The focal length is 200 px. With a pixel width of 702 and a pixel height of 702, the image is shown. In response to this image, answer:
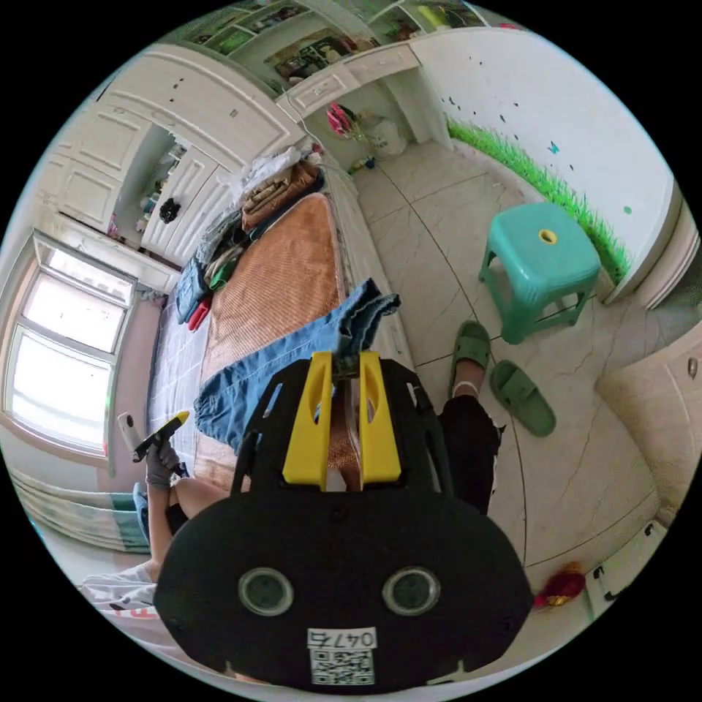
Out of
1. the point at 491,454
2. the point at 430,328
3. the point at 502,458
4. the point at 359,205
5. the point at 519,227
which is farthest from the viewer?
the point at 359,205

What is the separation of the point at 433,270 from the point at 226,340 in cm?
92.8

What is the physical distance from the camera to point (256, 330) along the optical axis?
53.6 centimetres

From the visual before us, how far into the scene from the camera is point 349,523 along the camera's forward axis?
4.3 cm

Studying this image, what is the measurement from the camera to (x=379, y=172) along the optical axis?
4.252ft

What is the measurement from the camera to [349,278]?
0.443 meters

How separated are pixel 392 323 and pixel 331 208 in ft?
1.446

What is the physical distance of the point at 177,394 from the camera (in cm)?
88.1

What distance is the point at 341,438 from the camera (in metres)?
0.308

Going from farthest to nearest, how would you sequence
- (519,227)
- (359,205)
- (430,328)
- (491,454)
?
(359,205), (430,328), (519,227), (491,454)

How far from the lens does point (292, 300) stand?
0.478 m

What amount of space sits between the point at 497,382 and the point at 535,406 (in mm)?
165

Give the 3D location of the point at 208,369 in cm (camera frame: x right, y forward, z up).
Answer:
(-56.3, 68.0, -5.0)

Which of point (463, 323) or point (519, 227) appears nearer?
point (519, 227)

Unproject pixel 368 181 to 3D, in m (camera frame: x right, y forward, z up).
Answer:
(0.119, 1.323, 1.436)

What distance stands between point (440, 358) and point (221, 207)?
1.762 m

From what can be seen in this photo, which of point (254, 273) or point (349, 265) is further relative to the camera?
point (254, 273)

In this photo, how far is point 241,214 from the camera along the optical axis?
690 mm

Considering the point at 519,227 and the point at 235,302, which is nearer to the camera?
the point at 519,227

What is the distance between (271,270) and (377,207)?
1.036 meters

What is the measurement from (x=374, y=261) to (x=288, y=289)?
50.3 cm

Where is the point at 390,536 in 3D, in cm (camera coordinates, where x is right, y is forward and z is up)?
(0.9, 4.0, -4.5)

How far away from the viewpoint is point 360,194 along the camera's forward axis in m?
1.318
